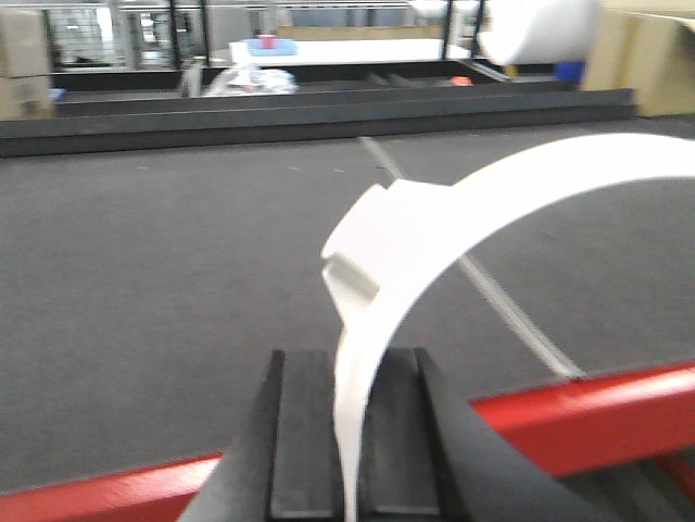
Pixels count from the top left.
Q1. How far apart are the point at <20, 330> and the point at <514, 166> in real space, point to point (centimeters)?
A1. 66.5 cm

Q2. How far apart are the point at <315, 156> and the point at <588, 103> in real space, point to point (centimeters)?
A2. 73.1 cm

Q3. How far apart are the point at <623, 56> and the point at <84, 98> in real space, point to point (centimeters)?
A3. 155.7 cm

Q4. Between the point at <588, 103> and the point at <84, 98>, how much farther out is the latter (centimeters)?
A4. 30.3 cm

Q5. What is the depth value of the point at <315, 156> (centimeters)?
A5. 114.0 cm

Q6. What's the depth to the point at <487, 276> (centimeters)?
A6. 74.1 cm

